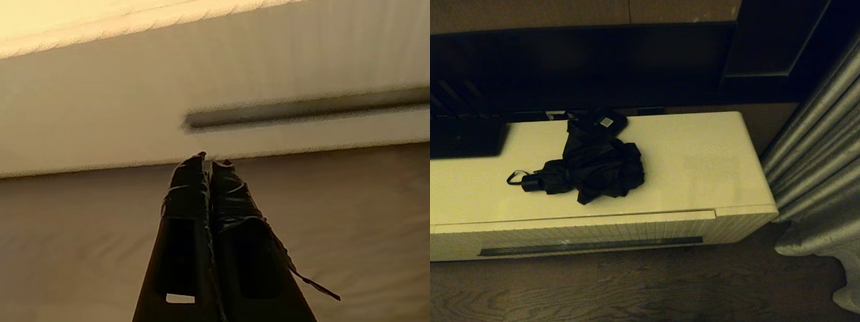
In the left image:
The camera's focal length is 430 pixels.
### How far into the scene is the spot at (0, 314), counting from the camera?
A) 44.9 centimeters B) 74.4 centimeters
B) 74.4 centimeters

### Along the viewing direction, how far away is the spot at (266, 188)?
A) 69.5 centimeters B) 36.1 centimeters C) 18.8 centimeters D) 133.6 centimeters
A) 69.5 centimeters

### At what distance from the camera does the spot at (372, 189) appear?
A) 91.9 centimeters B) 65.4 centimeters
B) 65.4 centimeters

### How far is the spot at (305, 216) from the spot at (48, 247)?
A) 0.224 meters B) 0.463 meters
B) 0.463 meters

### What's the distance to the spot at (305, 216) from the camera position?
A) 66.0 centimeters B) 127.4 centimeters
A) 66.0 centimeters

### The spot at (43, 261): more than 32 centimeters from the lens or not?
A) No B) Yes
B) Yes

